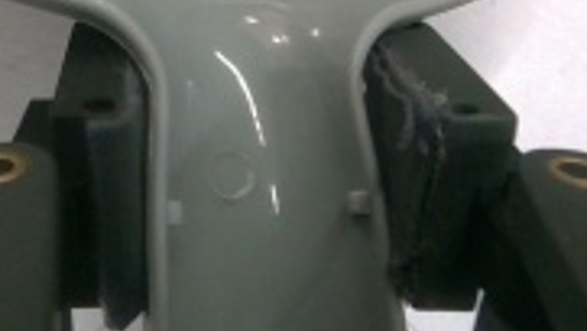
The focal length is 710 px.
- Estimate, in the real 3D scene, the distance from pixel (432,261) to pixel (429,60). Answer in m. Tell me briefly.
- The distance of pixel (432,261) from pixel (429,60) is about 0.026 metres.
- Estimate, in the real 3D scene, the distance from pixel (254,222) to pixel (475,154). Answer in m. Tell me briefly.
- The distance of pixel (254,222) from pixel (475,154) is about 0.028 metres.
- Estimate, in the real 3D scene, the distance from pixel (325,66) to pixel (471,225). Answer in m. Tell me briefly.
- The distance of pixel (325,66) from pixel (471,225) is about 0.030 metres.
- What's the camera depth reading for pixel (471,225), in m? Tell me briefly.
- Pixel (471,225) appears at a camera distance of 0.086 metres.
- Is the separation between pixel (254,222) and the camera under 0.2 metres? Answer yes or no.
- Yes.
